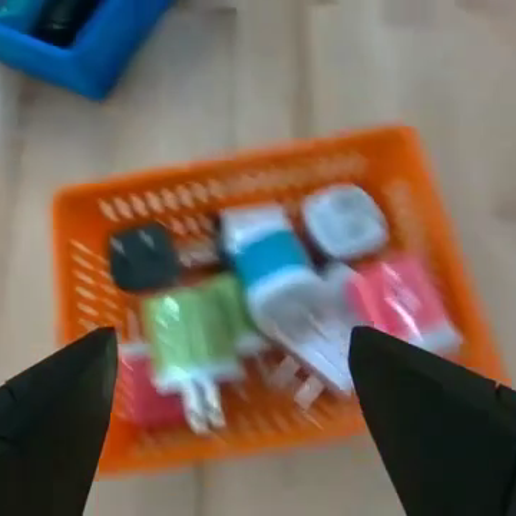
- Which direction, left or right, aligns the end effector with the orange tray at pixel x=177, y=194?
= left
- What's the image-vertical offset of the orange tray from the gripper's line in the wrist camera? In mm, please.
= up 15
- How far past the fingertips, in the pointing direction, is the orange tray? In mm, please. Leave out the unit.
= 102
